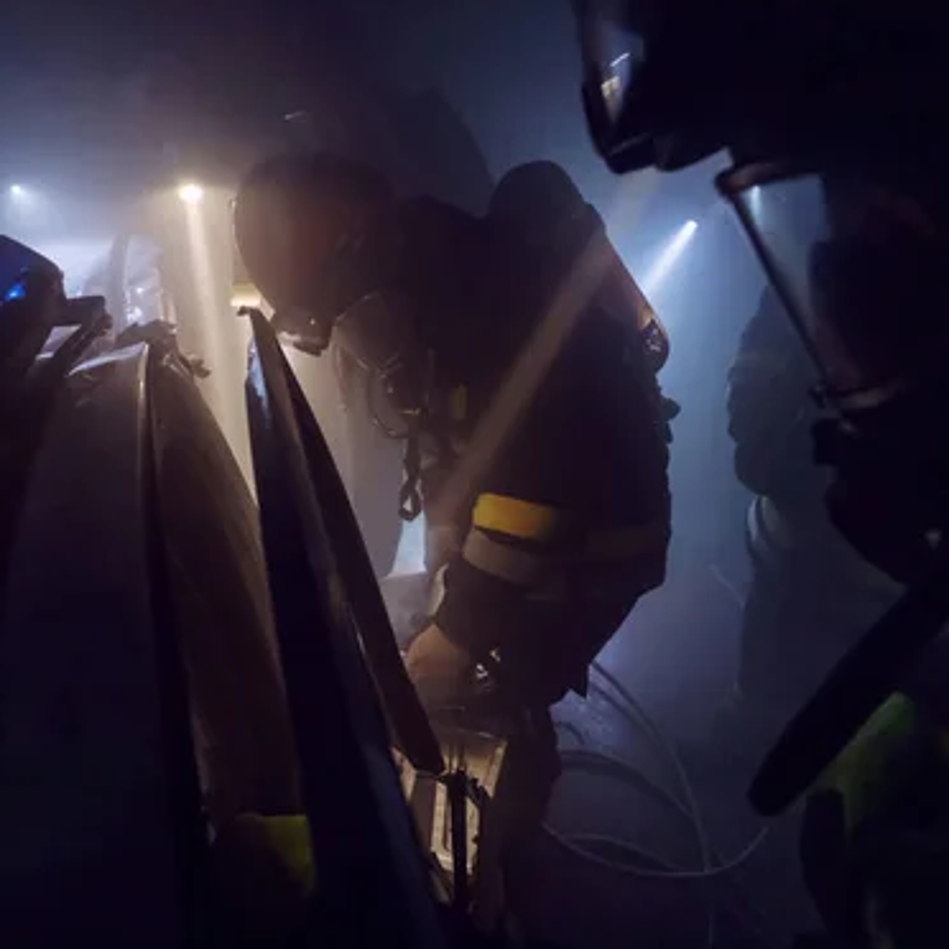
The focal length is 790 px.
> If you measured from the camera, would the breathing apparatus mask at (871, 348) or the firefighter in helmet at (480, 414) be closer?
The breathing apparatus mask.
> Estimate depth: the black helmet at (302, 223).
~44.2 inches.
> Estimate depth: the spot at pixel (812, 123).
~22.1 inches.
